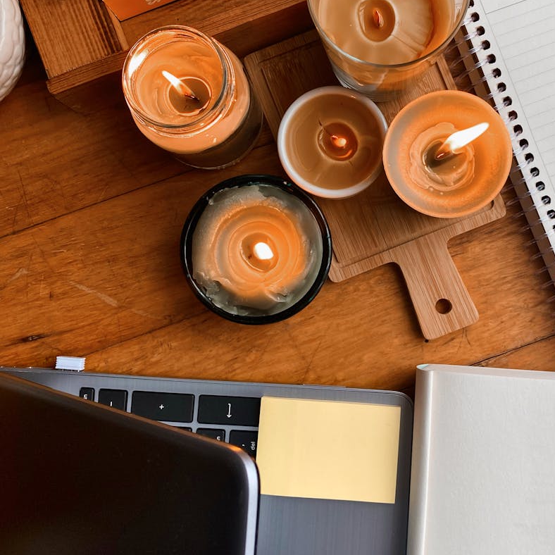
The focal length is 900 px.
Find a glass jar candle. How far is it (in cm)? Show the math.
Pixel: (256, 250)
Edge pixels: (180, 244), (331, 253)
Apparent size = √((331 − 180)² + (253 − 244)²) = 151 px
Physical size ≈ 8.3 cm
Depth = focal length × physical size ÷ apparent size = 900 × 8.3 ÷ 151 = 49.5 cm
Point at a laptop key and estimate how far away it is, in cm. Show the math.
Pixel: (163, 406)
Edge pixels: (133, 402), (194, 409)
Apparent size = √((194 − 133)² + (409 − 402)²) = 61 px
Physical size ≈ 3.4 cm
Depth = focal length × physical size ÷ apparent size = 900 × 3.4 ÷ 61 = 50.2 cm
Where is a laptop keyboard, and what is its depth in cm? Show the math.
Pixel: (189, 412)
Edge pixels: (79, 390), (256, 425)
Apparent size = √((256 − 79)² + (425 − 390)²) = 180 px
Physical size ≈ 9.9 cm
Depth = focal length × physical size ÷ apparent size = 900 × 9.9 ÷ 180 = 49.5 cm
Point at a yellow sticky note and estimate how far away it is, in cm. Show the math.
Pixel: (328, 449)
Edge pixels: (258, 444), (396, 455)
Apparent size = √((396 − 258)² + (455 − 444)²) = 138 px
Physical size ≈ 7.4 cm
Depth = focal length × physical size ÷ apparent size = 900 × 7.4 ÷ 138 = 48.3 cm
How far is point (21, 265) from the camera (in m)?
0.520
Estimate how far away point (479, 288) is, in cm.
51.6
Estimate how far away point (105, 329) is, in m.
0.516
